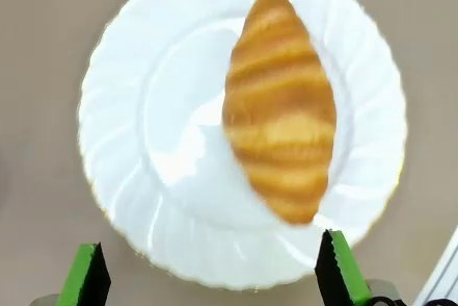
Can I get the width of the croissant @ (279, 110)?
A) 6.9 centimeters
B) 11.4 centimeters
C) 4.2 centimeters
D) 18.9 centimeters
A
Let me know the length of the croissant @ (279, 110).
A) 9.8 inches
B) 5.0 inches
B
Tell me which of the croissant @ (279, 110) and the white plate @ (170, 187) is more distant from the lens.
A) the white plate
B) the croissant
A
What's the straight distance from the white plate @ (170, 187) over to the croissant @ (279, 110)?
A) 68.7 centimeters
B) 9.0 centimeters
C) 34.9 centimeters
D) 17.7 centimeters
B
